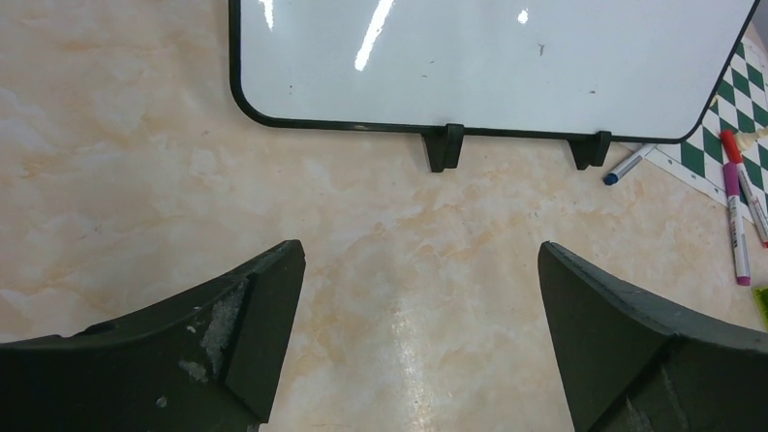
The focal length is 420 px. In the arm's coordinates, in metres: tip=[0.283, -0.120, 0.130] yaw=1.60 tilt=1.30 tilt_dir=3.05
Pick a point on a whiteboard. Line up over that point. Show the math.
Whiteboard: at (554, 49)
Going straight down, the gripper lands at: (336, 303)
Error right in the picture ≈ 0.126 m
Error up in the picture ≈ 0.176 m
Picture right, in the arm's axes = (cos(yaw), sin(yaw)) = (cos(1.60), sin(1.60)) = (-0.029, 1.000)
Picture up, in the arm's axes = (-sin(yaw), cos(yaw)) = (-1.000, -0.029)
Move = error right × picture right + error up × picture up = 0.126 × (-0.029, 1.000) + 0.176 × (-1.000, -0.029) = (-0.180, 0.121) m
New position = tip + move = (0.283, -0.120) + (-0.180, 0.121) = (0.103, 0.001) m
Length of the move = √((-0.180)² + 0.121²) = 0.217 m
Lined up before moving (within 0.02 m)? 0.217 ≥ 0.02, so no
